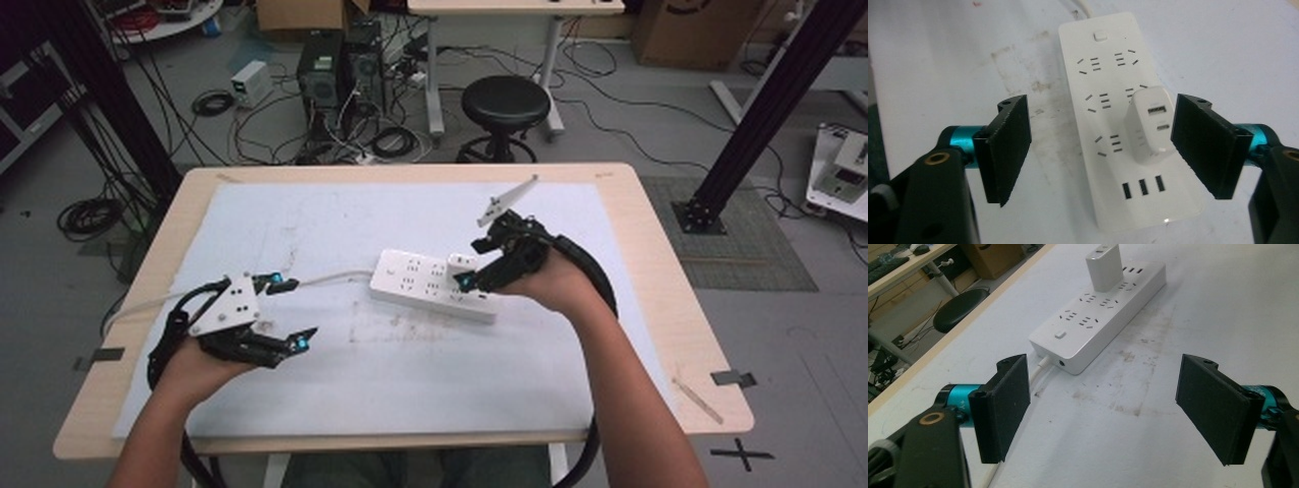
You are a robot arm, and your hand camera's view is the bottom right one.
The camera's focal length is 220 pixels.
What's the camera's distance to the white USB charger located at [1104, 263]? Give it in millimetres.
289 millimetres

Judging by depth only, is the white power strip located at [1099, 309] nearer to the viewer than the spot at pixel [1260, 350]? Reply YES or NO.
NO

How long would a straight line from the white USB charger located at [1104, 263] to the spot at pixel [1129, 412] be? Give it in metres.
0.194 metres

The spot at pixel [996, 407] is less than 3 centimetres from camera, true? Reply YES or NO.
NO

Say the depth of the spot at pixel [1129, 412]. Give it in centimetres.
21.5 centimetres

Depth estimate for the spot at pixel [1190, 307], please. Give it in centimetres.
28.8 centimetres

